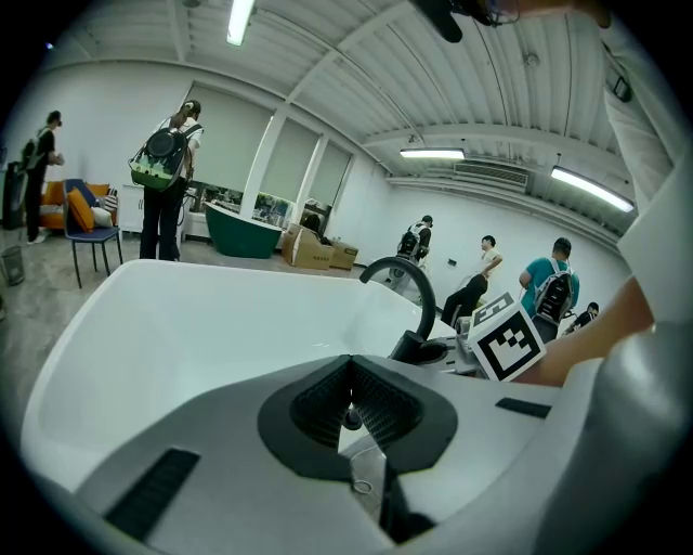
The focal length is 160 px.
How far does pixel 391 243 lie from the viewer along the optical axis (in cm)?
397.4

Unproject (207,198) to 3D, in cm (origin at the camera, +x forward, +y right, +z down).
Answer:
(203.3, -227.9, -128.1)

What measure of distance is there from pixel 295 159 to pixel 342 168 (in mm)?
1048

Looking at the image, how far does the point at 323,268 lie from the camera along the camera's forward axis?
2956 mm

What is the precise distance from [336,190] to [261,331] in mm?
3360

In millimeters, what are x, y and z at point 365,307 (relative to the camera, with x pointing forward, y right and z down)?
(1161, 131, 216)

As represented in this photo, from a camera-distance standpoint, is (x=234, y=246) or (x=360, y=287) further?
(x=234, y=246)

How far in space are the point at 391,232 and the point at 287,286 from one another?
371.2cm

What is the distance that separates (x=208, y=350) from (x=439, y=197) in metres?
4.207

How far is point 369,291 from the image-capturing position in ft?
3.830

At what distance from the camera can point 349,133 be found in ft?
8.241

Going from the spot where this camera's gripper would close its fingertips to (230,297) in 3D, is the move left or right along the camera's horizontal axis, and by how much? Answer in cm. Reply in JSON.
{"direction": "left", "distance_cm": 49.3}

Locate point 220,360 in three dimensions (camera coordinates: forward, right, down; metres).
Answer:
(0.591, -0.580, 0.381)

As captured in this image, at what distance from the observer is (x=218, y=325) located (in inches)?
22.77

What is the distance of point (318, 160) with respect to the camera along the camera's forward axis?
2.721 metres

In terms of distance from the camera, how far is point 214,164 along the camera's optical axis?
1837 mm

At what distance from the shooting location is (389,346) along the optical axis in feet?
3.274

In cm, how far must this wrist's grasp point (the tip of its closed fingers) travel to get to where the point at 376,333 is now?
104.1

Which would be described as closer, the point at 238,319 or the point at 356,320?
the point at 238,319

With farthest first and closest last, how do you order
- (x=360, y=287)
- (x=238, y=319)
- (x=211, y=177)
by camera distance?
(x=211, y=177)
(x=360, y=287)
(x=238, y=319)

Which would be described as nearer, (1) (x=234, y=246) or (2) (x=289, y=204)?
(1) (x=234, y=246)

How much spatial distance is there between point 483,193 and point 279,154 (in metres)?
3.654

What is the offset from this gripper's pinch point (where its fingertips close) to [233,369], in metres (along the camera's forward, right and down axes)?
(0.498, -0.534, 0.371)

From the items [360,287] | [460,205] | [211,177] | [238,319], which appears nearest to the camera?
[238,319]

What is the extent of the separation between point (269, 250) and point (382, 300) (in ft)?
6.706

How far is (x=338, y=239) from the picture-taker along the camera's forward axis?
12.027 ft

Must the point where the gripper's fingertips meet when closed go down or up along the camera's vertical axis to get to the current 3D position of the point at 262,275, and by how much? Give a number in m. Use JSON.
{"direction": "up", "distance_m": 0.060}
